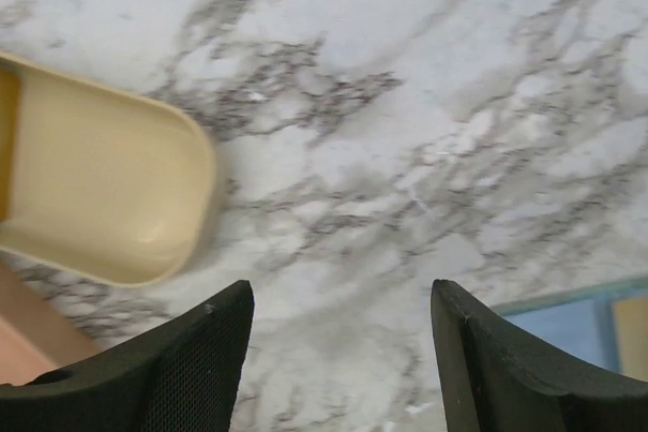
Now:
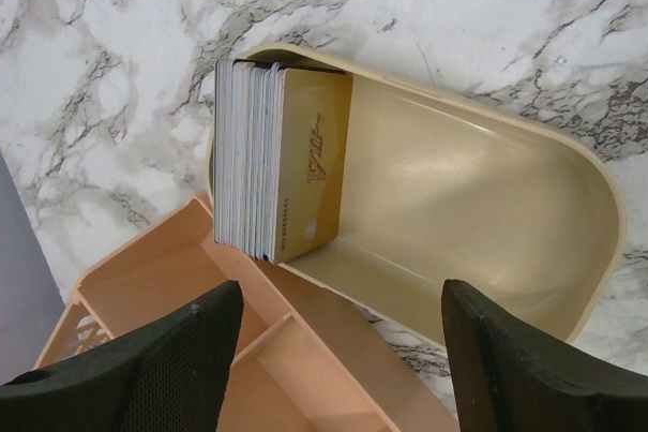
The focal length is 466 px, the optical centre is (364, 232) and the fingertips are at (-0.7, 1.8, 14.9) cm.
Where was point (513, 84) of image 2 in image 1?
[156, 90]
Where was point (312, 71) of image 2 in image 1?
out of view
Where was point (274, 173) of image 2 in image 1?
out of view
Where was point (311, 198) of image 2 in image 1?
out of view
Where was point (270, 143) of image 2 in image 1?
out of view
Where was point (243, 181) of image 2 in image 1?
out of view
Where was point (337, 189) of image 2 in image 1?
[6, 171]
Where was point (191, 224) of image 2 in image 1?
out of view
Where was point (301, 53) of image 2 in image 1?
out of view
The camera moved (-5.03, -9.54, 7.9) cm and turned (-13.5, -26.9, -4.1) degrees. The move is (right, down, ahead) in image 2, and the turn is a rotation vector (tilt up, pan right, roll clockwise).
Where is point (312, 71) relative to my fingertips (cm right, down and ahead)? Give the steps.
Match in image 1: out of view, so can't triangulate
Depth by eye ≈ 20.4 cm
Right of the camera = (x − centre x) × depth / focal length = (312 − 364) × 20.4 / 466 = -2.3 cm
Down from the camera = (y − centre y) × depth / focal length = (71 − 232) × 20.4 / 466 = -7.0 cm
From the fingertips = (right, down, depth) − fingertips = (-2.3, -7.0, 20.4) − (-0.7, 1.8, 14.9) = (-1.6, -8.8, 5.5) cm
Between the fingers? no
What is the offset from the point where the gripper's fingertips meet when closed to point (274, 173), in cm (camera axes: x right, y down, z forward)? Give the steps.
Match in image 1: out of view, so can't triangulate
Depth by eye ≈ 20.2 cm
Right of the camera = (x − centre x) × depth / focal length = (274 − 364) × 20.2 / 466 = -3.9 cm
Down from the camera = (y − centre y) × depth / focal length = (173 − 232) × 20.2 / 466 = -2.6 cm
From the fingertips = (right, down, depth) − fingertips = (-3.9, -2.6, 20.2) − (-0.7, 1.8, 14.9) = (-3.2, -4.4, 5.3) cm
Between the fingers? no
